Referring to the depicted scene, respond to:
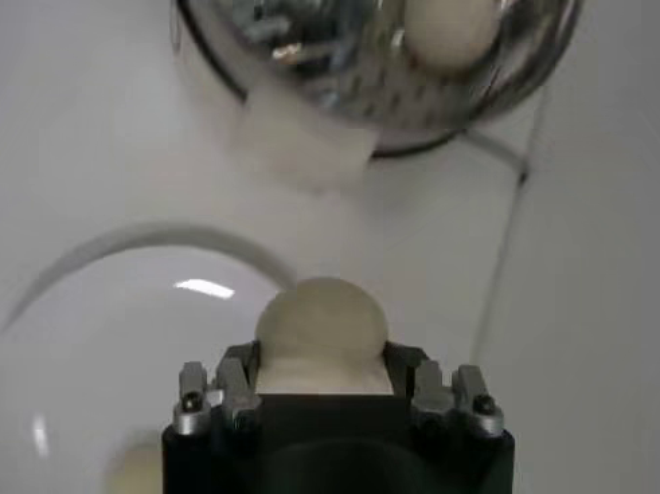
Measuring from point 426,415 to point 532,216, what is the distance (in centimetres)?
46.9

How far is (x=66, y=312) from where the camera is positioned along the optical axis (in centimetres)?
38.2

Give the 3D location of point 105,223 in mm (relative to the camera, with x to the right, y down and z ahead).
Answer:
(-214, -22, 405)

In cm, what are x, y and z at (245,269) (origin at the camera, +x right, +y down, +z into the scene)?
(-8.5, 2.2, 43.2)

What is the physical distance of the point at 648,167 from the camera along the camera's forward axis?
16.95 inches

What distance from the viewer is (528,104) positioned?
23.26 inches

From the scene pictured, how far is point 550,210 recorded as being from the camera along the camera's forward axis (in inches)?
20.90

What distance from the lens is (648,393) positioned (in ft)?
1.167

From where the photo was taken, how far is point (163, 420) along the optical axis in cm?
41.3

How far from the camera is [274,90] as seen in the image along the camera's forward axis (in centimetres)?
25.2

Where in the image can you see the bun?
(319, 322)

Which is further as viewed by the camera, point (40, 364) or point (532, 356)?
point (532, 356)

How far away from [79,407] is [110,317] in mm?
86

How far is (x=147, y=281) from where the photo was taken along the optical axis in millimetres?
407

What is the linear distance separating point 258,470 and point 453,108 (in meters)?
0.242

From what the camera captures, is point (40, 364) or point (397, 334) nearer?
point (40, 364)

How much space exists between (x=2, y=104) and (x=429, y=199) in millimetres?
447

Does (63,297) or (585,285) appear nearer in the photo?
(63,297)
